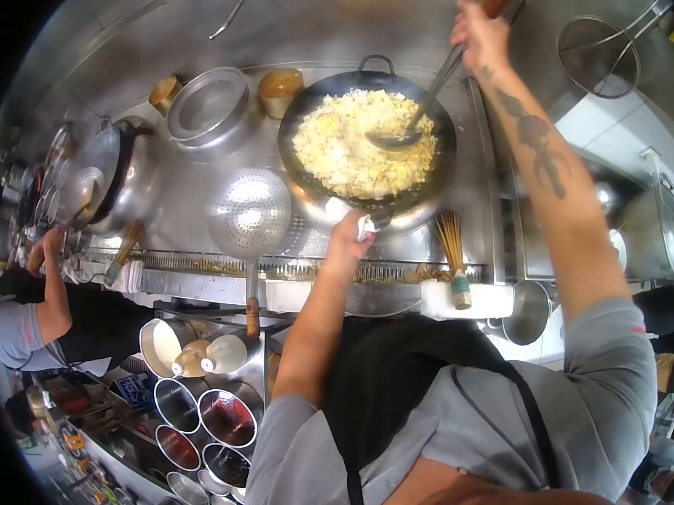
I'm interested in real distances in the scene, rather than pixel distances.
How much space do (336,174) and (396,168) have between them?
156 millimetres

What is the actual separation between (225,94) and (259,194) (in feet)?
1.268

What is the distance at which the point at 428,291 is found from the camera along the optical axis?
0.647 metres

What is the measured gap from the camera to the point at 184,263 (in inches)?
30.92

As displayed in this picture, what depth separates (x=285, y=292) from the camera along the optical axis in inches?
28.04

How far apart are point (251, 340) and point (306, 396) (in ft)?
1.276

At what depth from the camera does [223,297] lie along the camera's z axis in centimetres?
70.4

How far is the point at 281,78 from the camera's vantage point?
73.7 centimetres

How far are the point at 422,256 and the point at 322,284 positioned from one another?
1.403ft

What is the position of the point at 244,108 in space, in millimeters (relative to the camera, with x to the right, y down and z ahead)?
(-324, -482, 737)

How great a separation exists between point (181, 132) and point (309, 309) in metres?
0.769

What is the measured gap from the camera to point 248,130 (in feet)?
2.630

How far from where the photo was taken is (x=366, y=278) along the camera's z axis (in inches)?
29.51

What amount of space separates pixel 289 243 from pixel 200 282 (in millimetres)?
304

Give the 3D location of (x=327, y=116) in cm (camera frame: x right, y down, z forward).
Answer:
(-3.1, -35.4, 60.7)

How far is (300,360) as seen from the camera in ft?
1.217

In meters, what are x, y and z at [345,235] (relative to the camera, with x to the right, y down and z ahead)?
(0.016, -0.032, 0.477)

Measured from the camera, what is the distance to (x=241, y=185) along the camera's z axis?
727 millimetres
